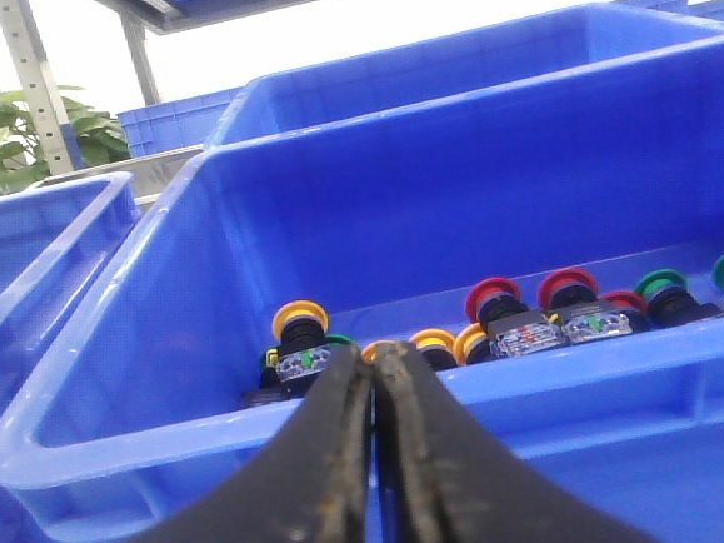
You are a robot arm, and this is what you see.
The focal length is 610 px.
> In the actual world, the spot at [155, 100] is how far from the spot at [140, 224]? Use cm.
roughly 175.3 centimeters
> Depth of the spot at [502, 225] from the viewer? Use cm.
roughly 48.8 centimeters
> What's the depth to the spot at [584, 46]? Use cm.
roughly 72.7 centimeters
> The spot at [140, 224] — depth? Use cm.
roughly 34.7 centimeters
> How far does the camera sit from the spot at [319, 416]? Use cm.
roughly 8.9 centimeters
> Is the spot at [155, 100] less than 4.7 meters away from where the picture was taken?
yep
